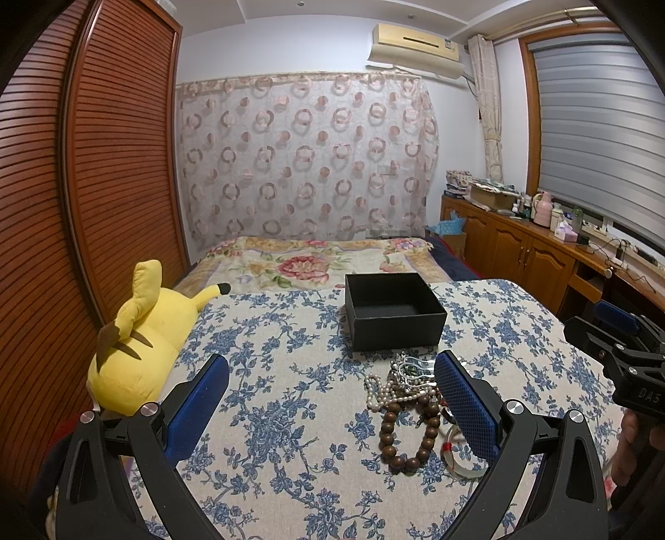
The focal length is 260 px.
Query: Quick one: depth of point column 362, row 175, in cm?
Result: 206.7
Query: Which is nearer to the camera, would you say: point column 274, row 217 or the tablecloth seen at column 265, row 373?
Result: tablecloth seen at column 265, row 373
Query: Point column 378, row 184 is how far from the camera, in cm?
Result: 210.5
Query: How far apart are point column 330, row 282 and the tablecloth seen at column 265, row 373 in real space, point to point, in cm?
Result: 83.0
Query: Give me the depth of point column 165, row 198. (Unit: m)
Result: 1.006
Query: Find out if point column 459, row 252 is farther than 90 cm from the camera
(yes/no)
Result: Yes
